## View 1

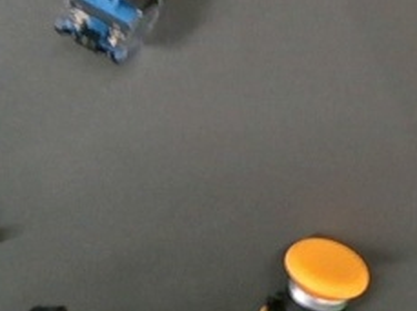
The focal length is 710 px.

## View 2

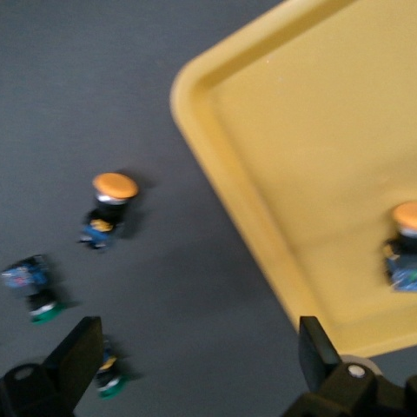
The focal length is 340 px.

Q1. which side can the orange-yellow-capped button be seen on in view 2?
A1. left

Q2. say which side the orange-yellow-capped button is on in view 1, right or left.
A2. right

